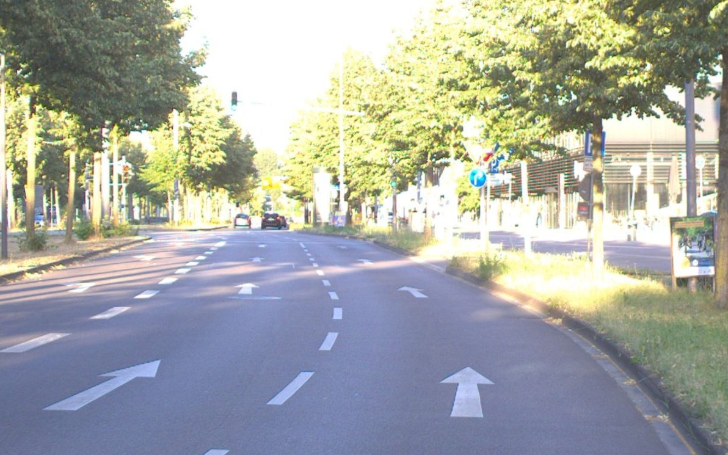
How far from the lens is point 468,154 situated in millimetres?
75176

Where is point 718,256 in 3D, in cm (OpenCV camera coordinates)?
(521, 43, 3062)

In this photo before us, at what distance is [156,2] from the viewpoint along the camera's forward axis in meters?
54.3

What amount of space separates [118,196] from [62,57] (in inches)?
1188

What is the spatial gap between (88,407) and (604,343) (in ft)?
32.3

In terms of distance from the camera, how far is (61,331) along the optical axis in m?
24.0

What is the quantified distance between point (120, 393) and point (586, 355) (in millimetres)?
6801

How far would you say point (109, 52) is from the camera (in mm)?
45178

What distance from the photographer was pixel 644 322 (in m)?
24.2

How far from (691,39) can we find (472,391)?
8236 mm

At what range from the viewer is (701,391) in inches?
621

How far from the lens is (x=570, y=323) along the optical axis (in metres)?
28.0

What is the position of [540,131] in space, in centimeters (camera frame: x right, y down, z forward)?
(385, -209, 4563)

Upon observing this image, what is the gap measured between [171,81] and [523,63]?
28436mm

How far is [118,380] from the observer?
59.5ft

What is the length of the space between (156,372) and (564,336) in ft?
25.6

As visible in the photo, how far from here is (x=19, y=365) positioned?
19674mm

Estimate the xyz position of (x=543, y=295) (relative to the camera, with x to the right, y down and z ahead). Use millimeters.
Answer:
(2885, 1099, 33665)
